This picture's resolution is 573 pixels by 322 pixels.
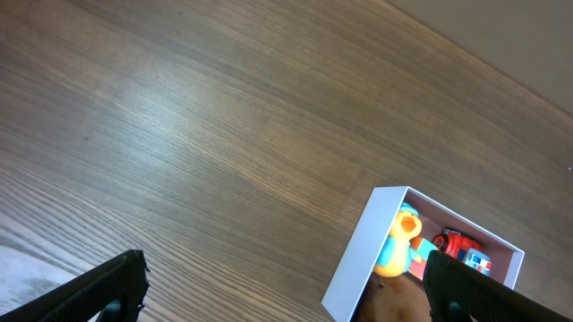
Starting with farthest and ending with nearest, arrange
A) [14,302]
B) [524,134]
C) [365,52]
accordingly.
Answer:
[524,134]
[365,52]
[14,302]

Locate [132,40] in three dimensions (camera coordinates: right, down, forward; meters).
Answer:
(-0.224, -0.177, 0.419)

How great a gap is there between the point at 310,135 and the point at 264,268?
0.206 m

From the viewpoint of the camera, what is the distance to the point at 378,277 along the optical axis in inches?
15.38

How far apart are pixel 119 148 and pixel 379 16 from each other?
45.9cm

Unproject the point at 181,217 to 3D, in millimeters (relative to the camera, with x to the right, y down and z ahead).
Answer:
(-146, 77, 401)

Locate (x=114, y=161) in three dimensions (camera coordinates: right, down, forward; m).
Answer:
(-0.236, -0.001, 0.395)

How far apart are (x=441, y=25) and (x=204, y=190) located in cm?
47.7

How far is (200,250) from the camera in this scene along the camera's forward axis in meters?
0.400

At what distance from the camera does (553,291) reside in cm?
48.1

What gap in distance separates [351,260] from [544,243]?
36.2 centimetres

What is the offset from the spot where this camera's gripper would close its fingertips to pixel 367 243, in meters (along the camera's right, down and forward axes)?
(0.108, 0.074, 0.288)

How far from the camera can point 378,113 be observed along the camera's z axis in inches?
18.45

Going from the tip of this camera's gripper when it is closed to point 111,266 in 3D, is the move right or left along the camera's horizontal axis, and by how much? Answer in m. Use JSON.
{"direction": "left", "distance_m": 0.047}

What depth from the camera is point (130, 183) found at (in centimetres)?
39.5

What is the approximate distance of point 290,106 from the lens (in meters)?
0.446

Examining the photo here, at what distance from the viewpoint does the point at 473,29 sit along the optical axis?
0.472 meters

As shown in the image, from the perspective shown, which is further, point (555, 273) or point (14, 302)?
point (555, 273)

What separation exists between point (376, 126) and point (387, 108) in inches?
1.44

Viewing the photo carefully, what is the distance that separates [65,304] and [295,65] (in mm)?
437

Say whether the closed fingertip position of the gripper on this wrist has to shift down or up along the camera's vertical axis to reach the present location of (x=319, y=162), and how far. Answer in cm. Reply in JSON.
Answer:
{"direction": "up", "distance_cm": 3.3}

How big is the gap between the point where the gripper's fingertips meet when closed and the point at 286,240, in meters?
0.335

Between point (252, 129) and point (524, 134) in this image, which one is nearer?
point (252, 129)

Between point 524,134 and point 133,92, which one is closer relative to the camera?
point 133,92

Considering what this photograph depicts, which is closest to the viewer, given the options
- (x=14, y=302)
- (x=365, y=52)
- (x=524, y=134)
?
(x=14, y=302)

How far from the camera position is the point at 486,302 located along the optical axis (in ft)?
0.218

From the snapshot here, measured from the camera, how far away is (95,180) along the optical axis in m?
0.389
